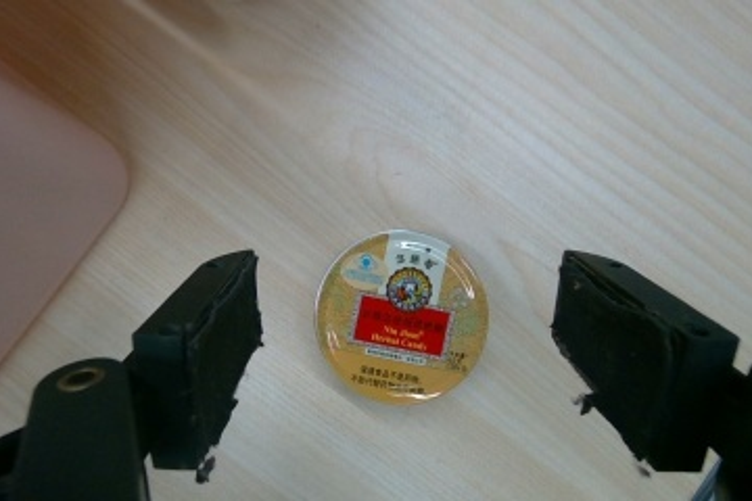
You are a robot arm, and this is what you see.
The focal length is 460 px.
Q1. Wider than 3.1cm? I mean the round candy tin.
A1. yes

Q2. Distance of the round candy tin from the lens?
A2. about 18.2cm

